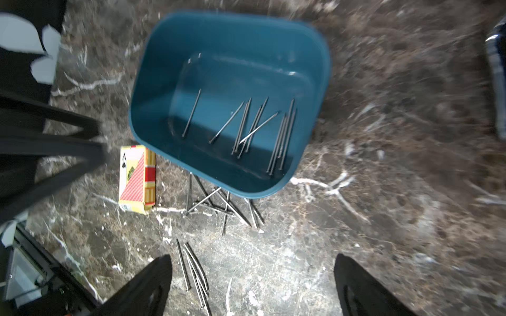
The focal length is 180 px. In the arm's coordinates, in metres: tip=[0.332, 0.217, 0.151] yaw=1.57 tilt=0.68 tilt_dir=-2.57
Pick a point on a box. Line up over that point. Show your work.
Box: at (153, 95)
Where the gripper would land: (296, 216)
Gap right in the picture ≈ -0.200 m
Gap up in the picture ≈ 0.159 m
Picture right, in the arm's axes = (cos(yaw), sin(yaw)) = (cos(1.57), sin(1.57)) = (0.001, 1.000)
Picture up, in the arm's axes = (-sin(yaw), cos(yaw)) = (-1.000, 0.001)
Move = gap right * picture right + gap up * picture up = -0.200 * (0.001, 1.000) + 0.159 * (-1.000, 0.001) = (-0.159, -0.200) m
Goal = tip + move = (0.332, 0.217) + (-0.159, -0.200) = (0.173, 0.017) m
Length of the move = sqrt((-0.159)^2 + (-0.200)^2) = 0.256 m
Lined up before moving (within 0.02 m)? 0.256 >= 0.02, so no
